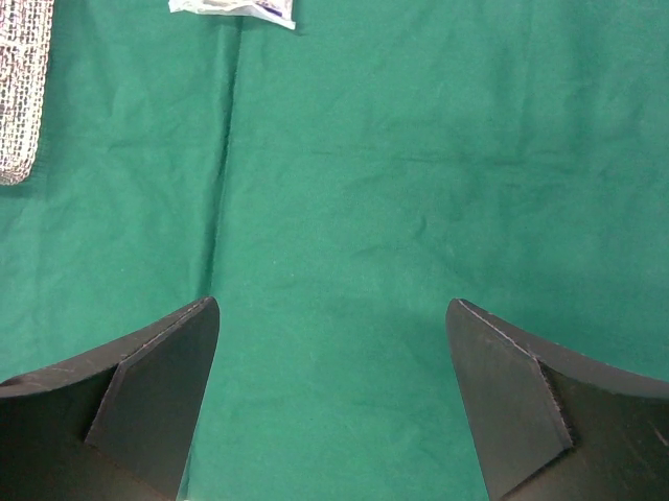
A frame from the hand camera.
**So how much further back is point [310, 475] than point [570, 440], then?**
Estimated 246 millimeters.

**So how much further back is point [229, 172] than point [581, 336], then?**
Estimated 59 millimeters.

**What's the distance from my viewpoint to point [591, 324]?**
Its depth is about 268 millimeters.

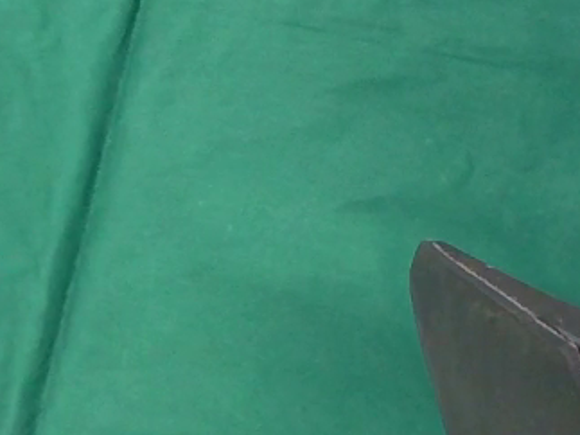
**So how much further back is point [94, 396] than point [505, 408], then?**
Estimated 223 millimeters.

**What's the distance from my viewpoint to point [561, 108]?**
Its depth is about 299 millimeters.

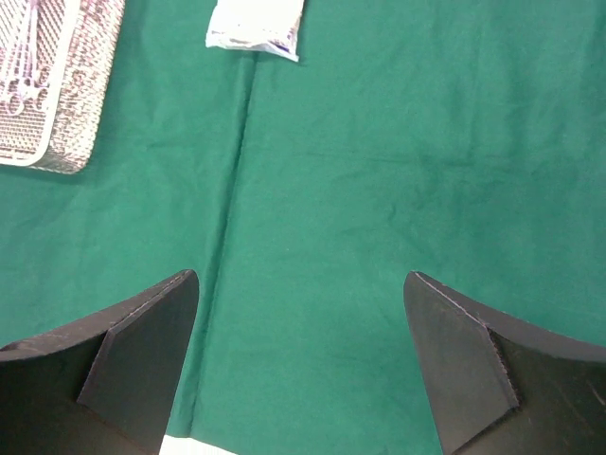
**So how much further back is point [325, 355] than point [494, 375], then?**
Estimated 263 millimeters.

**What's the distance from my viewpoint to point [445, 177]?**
Its depth is about 328 millimeters.

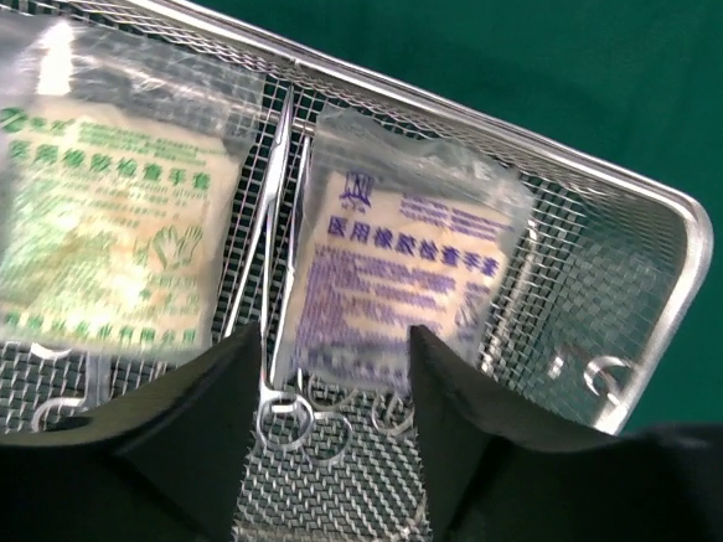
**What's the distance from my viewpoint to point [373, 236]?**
Its depth is about 197 millimeters.

